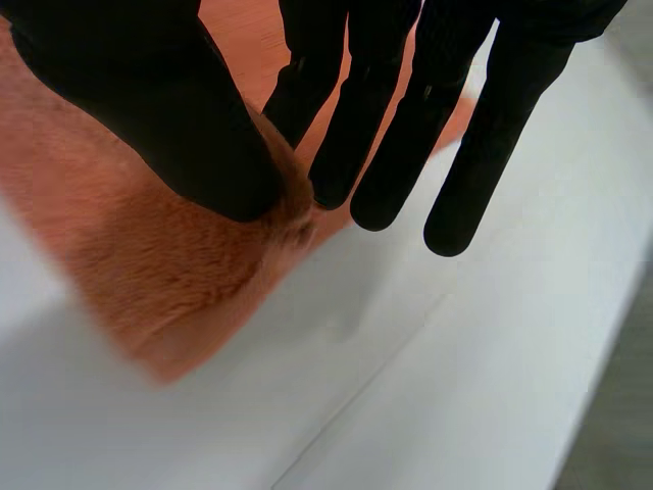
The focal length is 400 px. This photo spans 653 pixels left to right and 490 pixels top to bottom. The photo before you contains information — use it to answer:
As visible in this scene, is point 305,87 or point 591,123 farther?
point 591,123

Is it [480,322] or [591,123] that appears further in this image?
[591,123]

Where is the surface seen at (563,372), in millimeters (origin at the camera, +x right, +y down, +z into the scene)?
(162, 88, 269)

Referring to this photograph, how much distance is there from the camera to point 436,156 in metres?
0.282

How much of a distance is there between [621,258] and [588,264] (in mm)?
57

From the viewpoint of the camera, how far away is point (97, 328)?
0.151 metres

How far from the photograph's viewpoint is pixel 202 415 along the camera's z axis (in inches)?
6.36

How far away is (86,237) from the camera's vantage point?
0.507ft

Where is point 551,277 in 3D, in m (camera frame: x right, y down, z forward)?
(0.169, 0.026, 0.296)

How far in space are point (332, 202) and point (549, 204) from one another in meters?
0.266

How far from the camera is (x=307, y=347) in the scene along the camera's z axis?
0.191 meters

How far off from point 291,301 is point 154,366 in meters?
0.066

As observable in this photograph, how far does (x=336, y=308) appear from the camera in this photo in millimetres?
204

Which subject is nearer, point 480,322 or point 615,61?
point 480,322

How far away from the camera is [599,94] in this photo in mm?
462

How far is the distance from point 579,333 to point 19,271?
1.098 feet

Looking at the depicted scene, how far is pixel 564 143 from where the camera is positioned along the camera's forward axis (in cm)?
37.9

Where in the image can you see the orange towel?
(153,264)
